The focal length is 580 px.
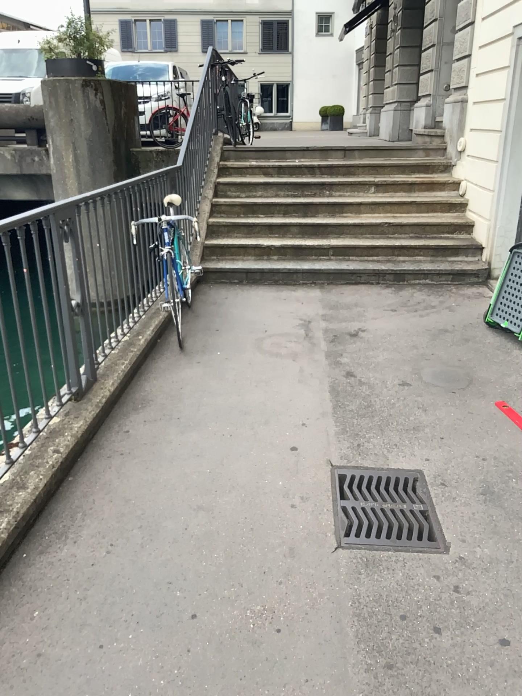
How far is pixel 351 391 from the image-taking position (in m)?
3.47

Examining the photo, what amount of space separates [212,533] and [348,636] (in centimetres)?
68

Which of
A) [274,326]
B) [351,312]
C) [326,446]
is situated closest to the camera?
[326,446]

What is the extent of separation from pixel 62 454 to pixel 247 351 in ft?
5.63

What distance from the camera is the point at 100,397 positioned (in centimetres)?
309

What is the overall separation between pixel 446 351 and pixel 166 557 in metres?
2.59

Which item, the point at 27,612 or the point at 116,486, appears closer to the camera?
the point at 27,612

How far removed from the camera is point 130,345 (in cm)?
373

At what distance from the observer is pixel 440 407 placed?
324 centimetres

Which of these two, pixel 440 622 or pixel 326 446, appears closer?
pixel 440 622

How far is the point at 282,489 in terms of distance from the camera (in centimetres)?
254

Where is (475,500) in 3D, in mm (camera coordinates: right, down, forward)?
(914, 677, 2453)

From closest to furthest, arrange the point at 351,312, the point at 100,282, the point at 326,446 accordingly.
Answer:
the point at 326,446 < the point at 100,282 < the point at 351,312

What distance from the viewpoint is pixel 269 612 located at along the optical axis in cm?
190

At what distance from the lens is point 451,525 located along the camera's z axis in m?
2.31

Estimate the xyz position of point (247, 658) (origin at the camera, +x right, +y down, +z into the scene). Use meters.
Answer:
(-0.04, 0.95, 1.74)

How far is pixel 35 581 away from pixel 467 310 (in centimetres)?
390

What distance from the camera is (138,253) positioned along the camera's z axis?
4230mm

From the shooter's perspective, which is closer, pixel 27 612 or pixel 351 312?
pixel 27 612

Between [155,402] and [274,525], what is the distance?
1.26 m

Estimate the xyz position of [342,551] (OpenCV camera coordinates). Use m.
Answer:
(0.31, 0.80, 2.18)

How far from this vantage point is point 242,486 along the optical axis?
2566 millimetres

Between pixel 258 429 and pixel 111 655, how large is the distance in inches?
56.7
